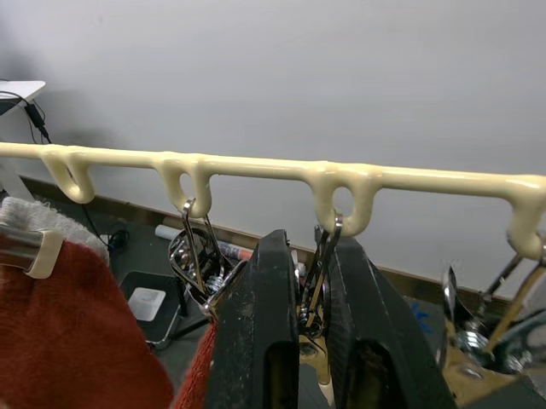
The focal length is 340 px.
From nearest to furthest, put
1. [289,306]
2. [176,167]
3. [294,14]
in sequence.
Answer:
[289,306] → [176,167] → [294,14]

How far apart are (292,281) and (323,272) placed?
0.013 meters

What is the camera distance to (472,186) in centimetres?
6.6

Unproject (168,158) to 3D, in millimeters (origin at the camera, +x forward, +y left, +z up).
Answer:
(85, 27, 11)

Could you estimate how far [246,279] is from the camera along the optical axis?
7.4cm

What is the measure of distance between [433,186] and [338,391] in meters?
0.047

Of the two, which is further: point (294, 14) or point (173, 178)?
point (294, 14)

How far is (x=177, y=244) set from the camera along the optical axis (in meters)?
0.111

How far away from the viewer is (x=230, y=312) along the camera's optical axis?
0.066 m

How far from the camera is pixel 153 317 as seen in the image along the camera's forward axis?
0.918 metres

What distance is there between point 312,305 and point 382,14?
2.332 feet

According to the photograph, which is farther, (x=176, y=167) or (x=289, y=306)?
(x=176, y=167)

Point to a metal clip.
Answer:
(320, 264)

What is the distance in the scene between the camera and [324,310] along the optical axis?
0.263ft

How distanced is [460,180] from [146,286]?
103.5cm

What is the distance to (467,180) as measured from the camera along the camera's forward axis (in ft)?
0.217

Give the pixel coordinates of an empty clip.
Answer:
(194, 256)

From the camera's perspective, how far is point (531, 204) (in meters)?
0.066

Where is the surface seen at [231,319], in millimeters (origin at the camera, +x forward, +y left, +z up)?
(64, 8, -23)
